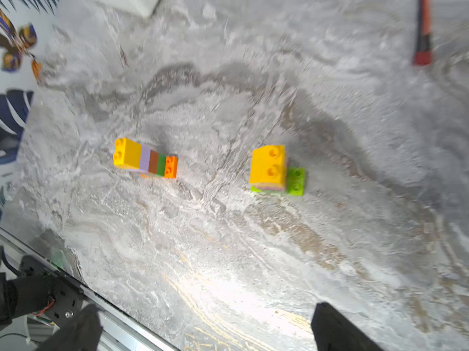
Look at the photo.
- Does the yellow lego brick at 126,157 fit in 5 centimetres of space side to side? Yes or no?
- Yes.
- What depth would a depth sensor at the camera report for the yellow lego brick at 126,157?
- 29.0 centimetres.
